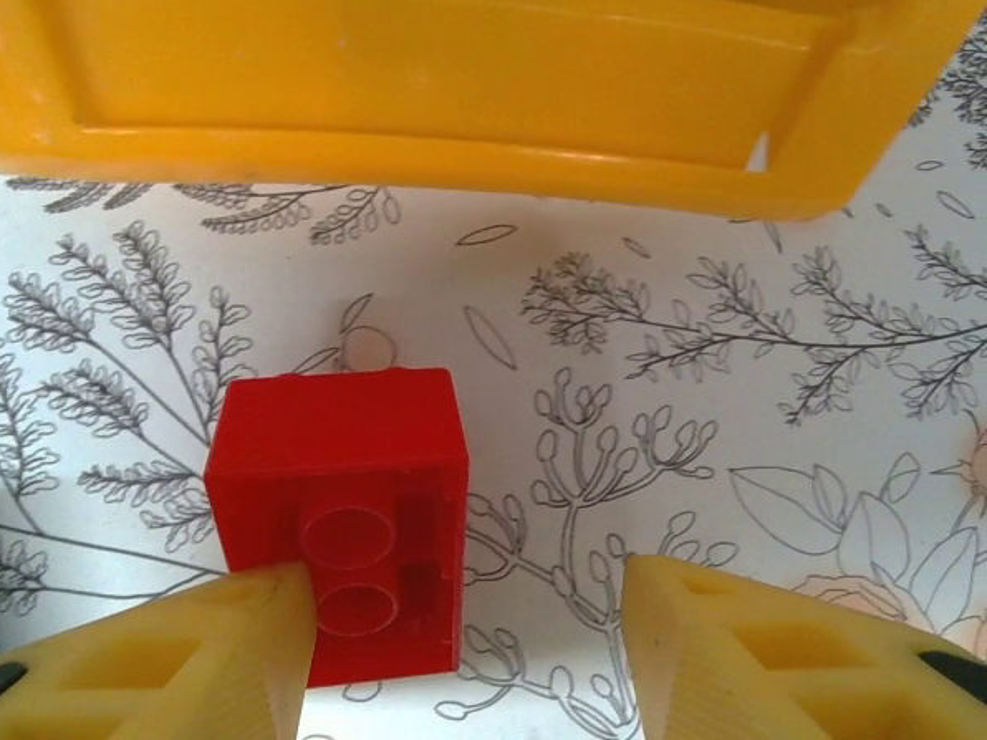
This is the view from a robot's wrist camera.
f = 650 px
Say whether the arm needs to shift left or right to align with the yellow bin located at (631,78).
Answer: right
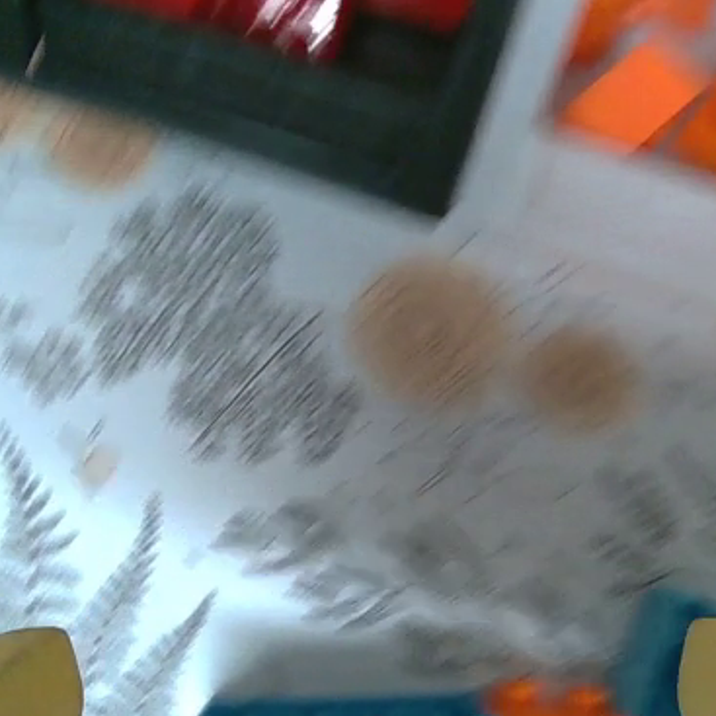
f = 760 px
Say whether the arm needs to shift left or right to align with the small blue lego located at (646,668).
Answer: right
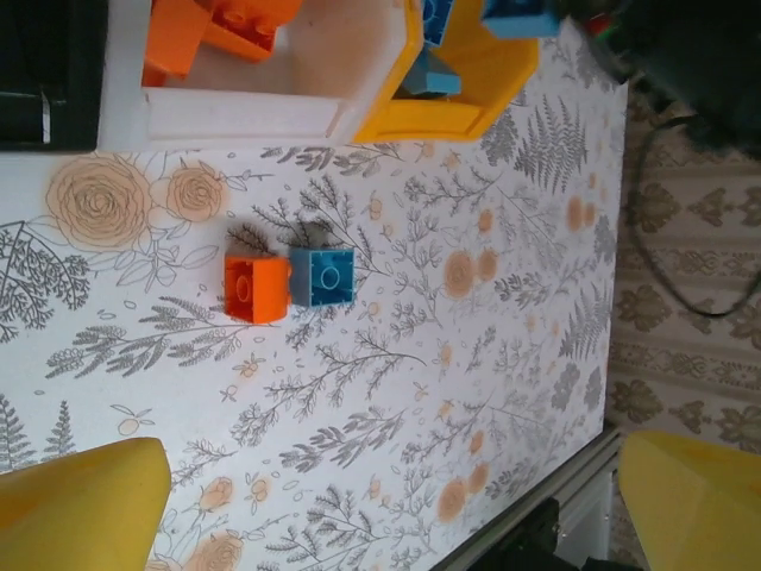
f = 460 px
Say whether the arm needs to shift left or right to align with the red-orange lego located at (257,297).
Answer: left
